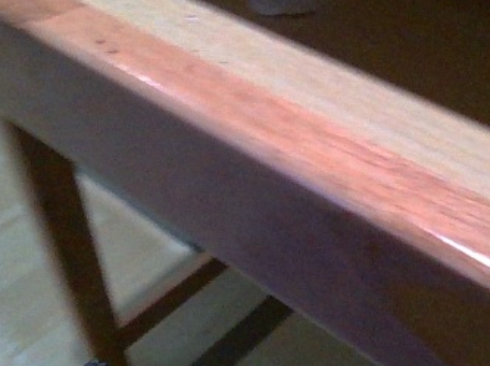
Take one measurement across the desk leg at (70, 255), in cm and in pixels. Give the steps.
Actual span ≈ 4.5 cm
Edge pixels: (55, 261), (94, 247)
Apparent span = √((94 − 55)² + (261 − 247)²) = 41 px
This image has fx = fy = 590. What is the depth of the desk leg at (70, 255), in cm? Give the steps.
Distance = focal length × actual span / apparent span = 590 × 4.5 / 41 = 64.8 cm
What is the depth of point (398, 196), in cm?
11.9
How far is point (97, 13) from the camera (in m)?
0.168
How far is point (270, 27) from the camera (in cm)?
22.0
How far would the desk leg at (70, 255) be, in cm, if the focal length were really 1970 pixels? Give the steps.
Distance = focal length × actual span / apparent span = 1970 × 4.5 / 41 = 216.2 cm
